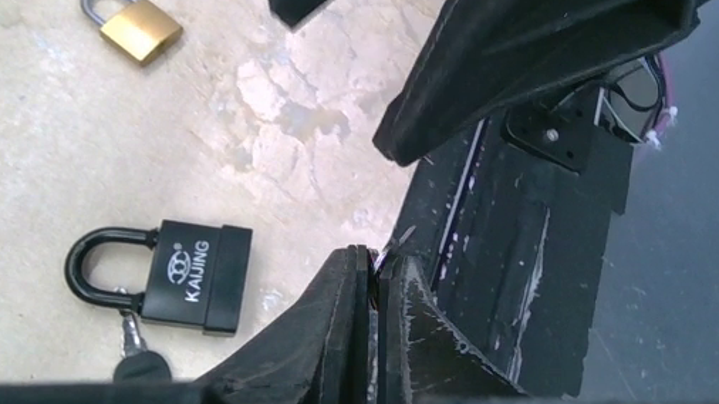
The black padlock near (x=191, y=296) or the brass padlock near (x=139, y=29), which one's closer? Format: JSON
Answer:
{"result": "black padlock"}
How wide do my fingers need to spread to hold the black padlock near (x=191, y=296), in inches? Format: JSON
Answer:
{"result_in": 2.0}
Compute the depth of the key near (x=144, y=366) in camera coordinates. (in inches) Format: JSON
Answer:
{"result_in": 11.9}
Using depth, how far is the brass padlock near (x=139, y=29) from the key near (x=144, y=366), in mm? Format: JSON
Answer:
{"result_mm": 194}
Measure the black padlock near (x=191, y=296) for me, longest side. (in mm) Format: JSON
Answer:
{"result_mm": 87}
